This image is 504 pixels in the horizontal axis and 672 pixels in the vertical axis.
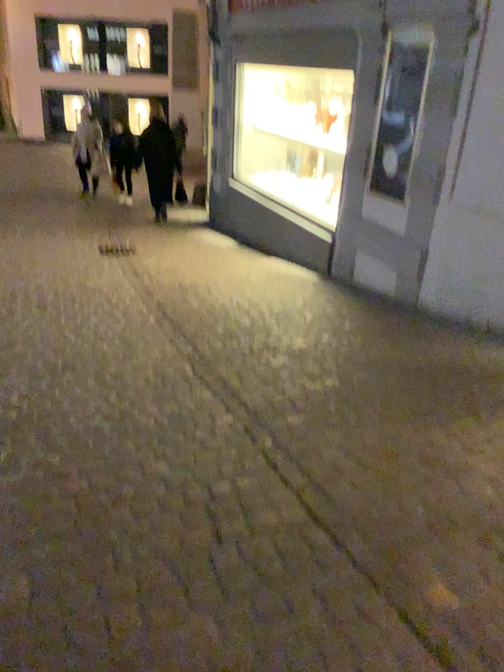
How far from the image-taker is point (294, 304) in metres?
3.76

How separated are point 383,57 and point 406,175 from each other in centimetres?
89

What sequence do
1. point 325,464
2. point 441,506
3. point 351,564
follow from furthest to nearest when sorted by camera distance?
point 325,464
point 441,506
point 351,564

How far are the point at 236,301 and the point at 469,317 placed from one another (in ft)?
5.00

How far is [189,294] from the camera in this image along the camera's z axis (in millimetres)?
4031

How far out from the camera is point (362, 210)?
4.52 meters

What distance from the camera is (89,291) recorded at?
405 cm

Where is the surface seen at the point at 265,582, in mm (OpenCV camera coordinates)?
(42, 754, 1651)

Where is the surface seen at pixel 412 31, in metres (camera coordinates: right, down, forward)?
(1.06, -1.96, 3.67)

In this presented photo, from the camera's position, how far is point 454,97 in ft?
11.3

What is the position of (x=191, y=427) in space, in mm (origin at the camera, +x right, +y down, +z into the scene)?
(-266, 445, 2496)

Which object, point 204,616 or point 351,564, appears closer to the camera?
point 204,616

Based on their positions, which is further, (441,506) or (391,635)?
(441,506)

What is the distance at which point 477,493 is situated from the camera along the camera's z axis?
2115mm

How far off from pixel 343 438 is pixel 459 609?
3.05 feet

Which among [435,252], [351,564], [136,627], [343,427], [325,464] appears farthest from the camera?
[435,252]

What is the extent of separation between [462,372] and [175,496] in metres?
1.83

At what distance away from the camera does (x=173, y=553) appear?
1.72 metres

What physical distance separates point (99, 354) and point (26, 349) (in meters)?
0.46

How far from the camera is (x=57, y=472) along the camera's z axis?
210cm

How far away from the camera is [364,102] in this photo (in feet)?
14.0

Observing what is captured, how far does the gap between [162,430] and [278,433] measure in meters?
0.51

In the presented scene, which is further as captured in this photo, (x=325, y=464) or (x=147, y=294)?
(x=147, y=294)
